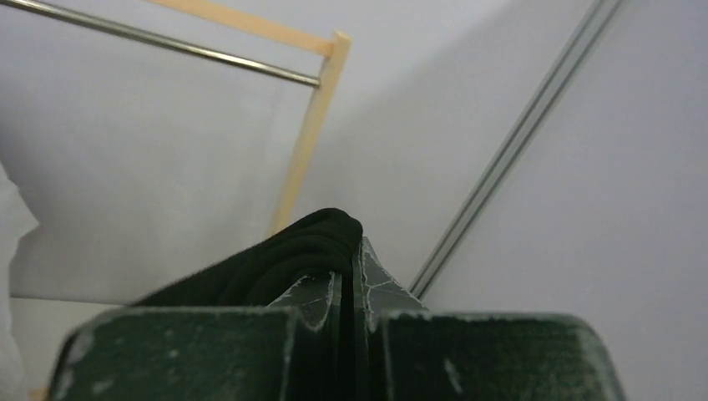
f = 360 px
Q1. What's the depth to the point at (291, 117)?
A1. 53.7 cm

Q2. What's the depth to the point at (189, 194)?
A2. 57.7 cm

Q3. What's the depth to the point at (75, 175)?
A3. 52.2 cm

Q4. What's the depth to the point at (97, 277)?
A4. 63.2 cm

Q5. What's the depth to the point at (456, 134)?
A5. 61.2 cm

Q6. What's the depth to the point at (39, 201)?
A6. 53.4 cm

